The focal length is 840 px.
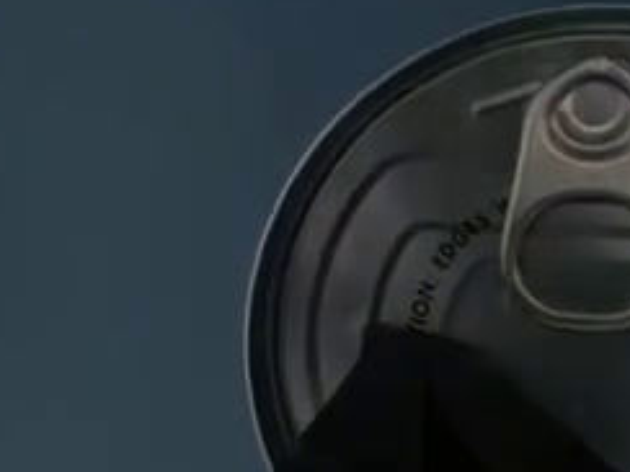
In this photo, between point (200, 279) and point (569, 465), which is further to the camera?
point (200, 279)

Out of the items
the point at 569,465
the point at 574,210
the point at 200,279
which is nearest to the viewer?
the point at 569,465

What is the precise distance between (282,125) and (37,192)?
1.68 inches

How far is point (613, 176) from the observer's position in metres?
0.110

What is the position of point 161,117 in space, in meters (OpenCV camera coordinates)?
(-0.023, -0.018, 0.130)

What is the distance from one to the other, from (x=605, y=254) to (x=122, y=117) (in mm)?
75

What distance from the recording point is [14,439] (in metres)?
0.147

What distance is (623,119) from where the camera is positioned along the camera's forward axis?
0.110 m

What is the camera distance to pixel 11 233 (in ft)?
0.459

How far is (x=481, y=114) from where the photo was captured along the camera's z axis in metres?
0.115

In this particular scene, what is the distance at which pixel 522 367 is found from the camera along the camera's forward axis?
0.379 ft

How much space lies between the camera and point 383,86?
0.119m

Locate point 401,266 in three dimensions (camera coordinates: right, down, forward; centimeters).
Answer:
(1.2, 0.4, 11.9)

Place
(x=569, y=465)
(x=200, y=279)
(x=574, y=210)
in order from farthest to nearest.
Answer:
(x=200, y=279), (x=574, y=210), (x=569, y=465)

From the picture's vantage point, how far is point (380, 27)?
0.393 feet

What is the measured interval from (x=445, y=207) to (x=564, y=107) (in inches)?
0.83

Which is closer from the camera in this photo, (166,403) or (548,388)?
(548,388)

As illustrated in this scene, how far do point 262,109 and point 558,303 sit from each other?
0.052m

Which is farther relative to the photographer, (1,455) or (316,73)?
(1,455)

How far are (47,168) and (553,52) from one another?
3.16 inches

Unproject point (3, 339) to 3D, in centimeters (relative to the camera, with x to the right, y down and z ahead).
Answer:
(-5.2, 1.7, 14.4)

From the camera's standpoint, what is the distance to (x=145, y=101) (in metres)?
0.130

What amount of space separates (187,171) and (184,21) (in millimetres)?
23
